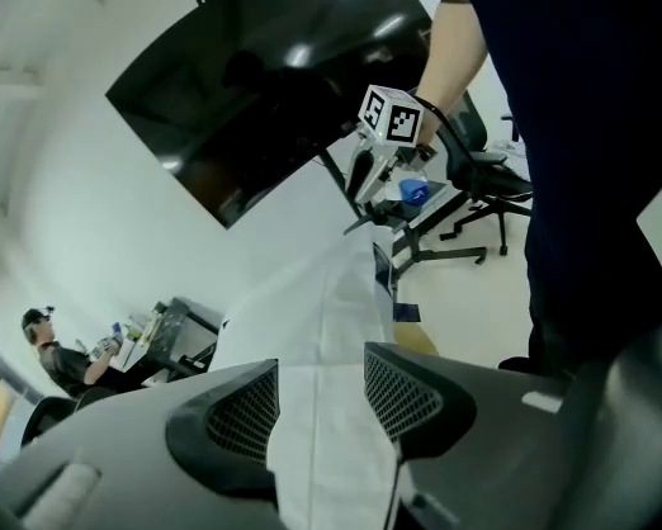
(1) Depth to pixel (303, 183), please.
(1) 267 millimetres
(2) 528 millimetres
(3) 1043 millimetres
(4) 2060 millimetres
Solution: 3
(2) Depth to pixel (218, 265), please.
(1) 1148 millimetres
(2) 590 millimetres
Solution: 1
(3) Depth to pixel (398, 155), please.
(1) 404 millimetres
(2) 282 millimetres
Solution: 2
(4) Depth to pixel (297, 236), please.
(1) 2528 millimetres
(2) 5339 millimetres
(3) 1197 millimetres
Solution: 3
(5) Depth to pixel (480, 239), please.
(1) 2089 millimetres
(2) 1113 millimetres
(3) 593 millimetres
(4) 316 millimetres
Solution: 2
